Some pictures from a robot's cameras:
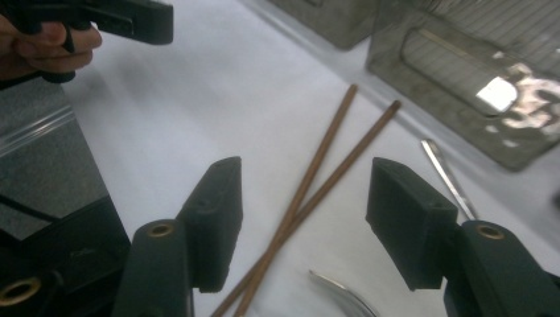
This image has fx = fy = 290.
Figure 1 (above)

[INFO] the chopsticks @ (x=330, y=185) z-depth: 20.8 cm
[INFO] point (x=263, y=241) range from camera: 19.2 cm
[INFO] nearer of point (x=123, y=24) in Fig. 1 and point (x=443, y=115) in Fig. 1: point (x=123, y=24) in Fig. 1
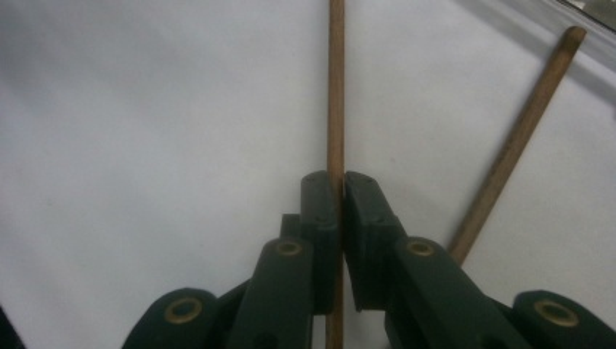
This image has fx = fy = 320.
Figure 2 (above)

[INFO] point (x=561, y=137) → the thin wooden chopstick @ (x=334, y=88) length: 8.7 cm
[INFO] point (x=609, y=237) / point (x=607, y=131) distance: 4.0 cm
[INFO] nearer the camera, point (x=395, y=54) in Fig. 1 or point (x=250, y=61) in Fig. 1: point (x=395, y=54) in Fig. 1
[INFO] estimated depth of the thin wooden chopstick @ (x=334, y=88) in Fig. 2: 12.5 cm
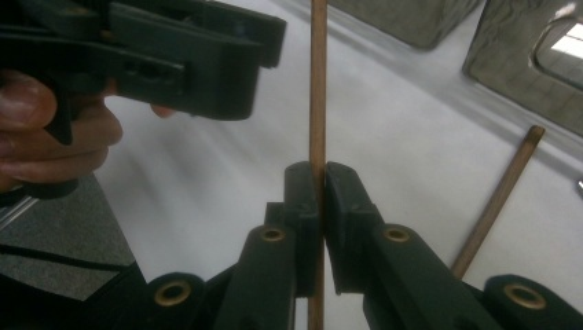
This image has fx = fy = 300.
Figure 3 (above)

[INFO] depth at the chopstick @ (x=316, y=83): 10.1 cm
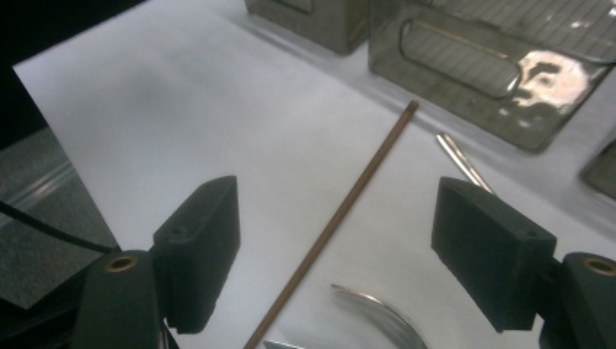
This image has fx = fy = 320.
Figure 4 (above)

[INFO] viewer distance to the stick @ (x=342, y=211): 20.9 cm
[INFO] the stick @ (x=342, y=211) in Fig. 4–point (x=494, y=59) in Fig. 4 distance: 13.0 cm
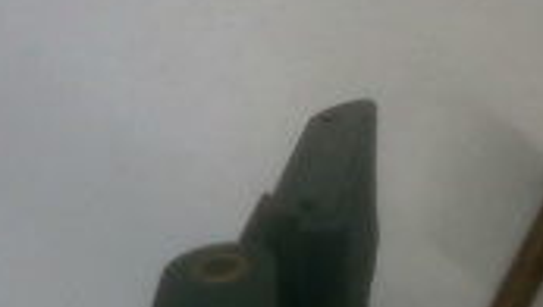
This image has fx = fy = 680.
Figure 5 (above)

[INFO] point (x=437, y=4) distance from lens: 13.1 cm
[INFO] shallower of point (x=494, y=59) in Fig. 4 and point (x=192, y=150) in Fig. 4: point (x=494, y=59) in Fig. 4
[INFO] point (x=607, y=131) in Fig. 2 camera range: 11.7 cm
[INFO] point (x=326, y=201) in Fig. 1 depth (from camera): 20.4 cm
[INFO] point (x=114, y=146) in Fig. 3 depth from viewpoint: 23.8 cm
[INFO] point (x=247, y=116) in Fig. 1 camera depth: 24.7 cm
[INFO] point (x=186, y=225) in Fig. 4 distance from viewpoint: 7.1 cm
